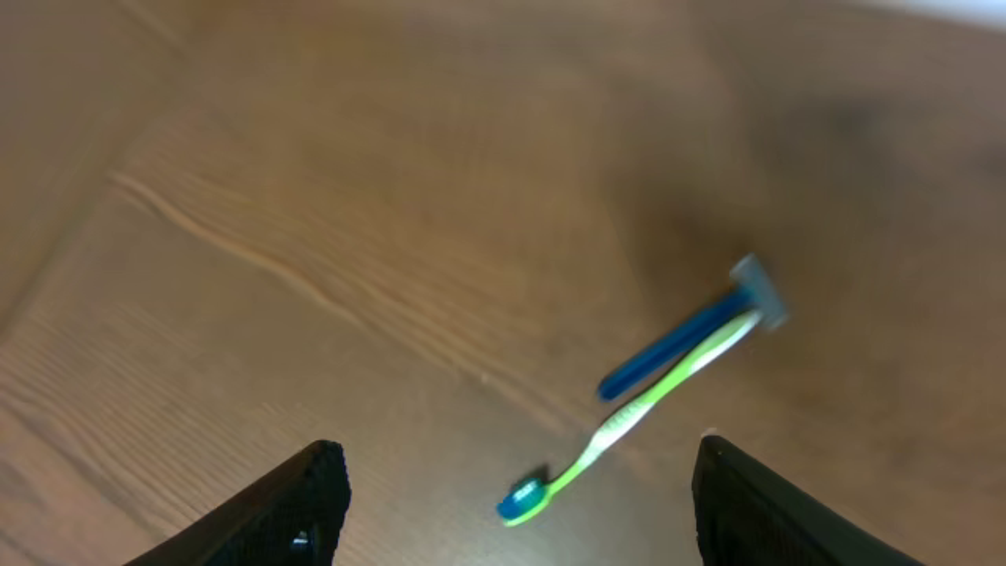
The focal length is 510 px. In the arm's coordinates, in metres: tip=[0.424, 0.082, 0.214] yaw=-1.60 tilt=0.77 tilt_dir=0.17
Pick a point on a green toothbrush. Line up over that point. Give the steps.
Green toothbrush: pixel (532, 494)
Where the gripper would land: (574, 449)
Error right in the image ≈ -0.023 m
Error up in the image ≈ -0.025 m
Image right, in the arm's axes = (cos(yaw), sin(yaw)) = (cos(-1.60), sin(-1.60)) = (-0.029, -1.000)
Image up, in the arm's axes = (-sin(yaw), cos(yaw)) = (1.000, -0.029)
Move = error right × image right + error up × image up = -0.023 × (-0.029, -1.000) + (-0.025) × (1.000, -0.029) = (-0.024, 0.024) m
Target = tip + move = (0.424, 0.082) + (-0.024, 0.024) = (0.400, 0.106) m
Distance to move = √((-0.024)² + 0.024²) = 0.034 m
Lined up to begin with (within 0.02 m)? 0.034 ≥ 0.02, so no
